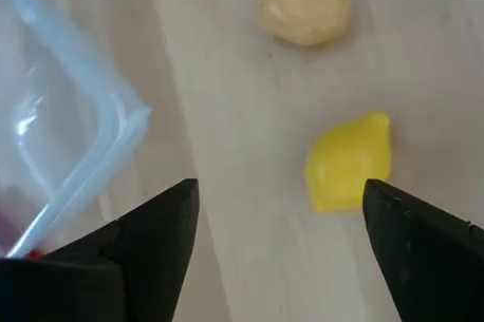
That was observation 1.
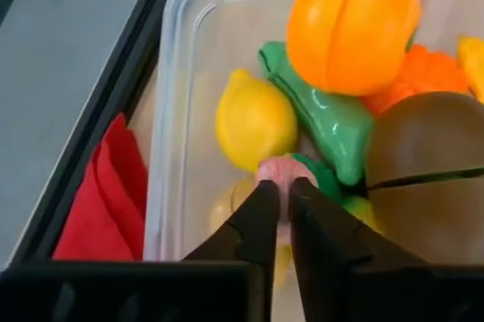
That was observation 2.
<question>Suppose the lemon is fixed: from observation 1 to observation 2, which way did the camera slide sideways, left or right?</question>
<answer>right</answer>
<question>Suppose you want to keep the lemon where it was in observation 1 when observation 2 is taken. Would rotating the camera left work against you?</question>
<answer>no</answer>
